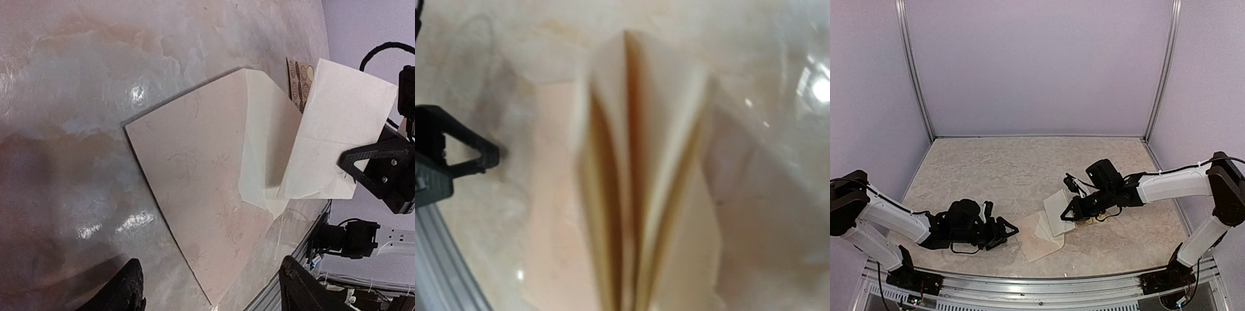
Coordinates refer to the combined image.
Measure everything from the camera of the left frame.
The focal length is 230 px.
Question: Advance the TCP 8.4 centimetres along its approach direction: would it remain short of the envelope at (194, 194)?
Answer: no

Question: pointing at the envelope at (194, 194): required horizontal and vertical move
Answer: left: 1 centimetre, then up: 1 centimetre

